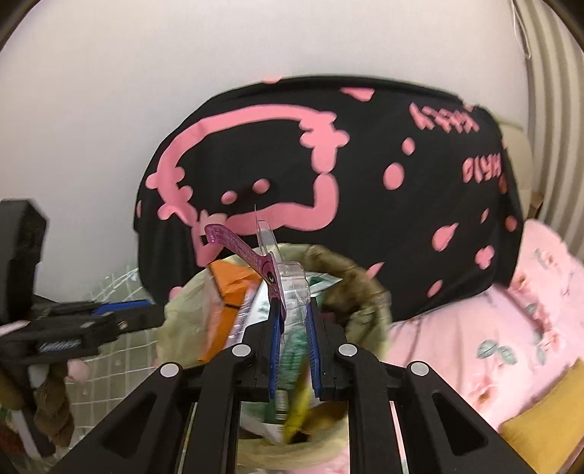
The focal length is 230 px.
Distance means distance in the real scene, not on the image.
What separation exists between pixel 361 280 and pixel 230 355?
153 millimetres

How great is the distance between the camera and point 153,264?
12.59 inches

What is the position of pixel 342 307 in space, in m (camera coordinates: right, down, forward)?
(0.046, 0.066, 0.206)

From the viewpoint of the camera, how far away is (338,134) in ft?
1.031

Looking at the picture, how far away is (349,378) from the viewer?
2.58 inches

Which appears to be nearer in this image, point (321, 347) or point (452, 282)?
point (321, 347)

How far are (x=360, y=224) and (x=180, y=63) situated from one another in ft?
1.331

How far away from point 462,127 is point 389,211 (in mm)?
344

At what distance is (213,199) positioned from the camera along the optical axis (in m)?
0.302

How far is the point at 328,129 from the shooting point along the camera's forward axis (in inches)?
12.30

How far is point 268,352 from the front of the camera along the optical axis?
79mm

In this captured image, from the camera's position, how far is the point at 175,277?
12.00 inches

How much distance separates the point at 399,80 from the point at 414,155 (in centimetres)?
23.2

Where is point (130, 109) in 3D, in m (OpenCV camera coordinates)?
(-0.271, -0.219, 0.281)

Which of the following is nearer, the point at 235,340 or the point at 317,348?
the point at 317,348

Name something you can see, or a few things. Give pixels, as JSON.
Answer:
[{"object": "pink floral bed", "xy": [500, 333]}]

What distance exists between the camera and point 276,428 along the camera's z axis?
0.133m

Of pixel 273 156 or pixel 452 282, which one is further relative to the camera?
pixel 452 282
